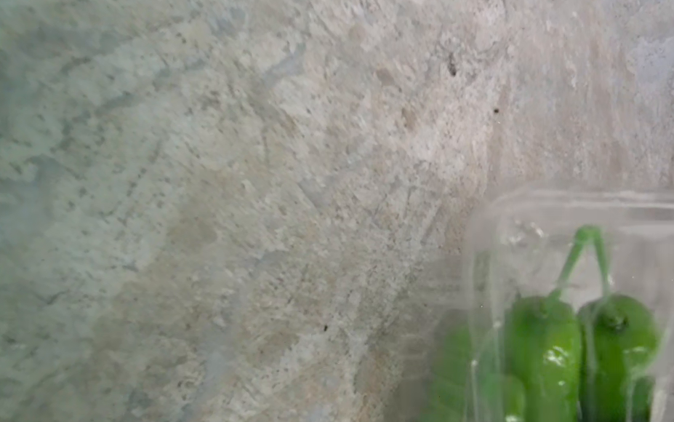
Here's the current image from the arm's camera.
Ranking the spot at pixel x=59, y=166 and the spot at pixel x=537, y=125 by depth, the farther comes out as the spot at pixel x=537, y=125.
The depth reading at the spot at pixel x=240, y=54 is 13.3 centimeters.
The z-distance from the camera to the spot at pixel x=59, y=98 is 11.3 centimeters.
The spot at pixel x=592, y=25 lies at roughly 21.0 centimeters from the camera.
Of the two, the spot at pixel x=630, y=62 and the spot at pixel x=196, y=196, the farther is the spot at pixel x=630, y=62.
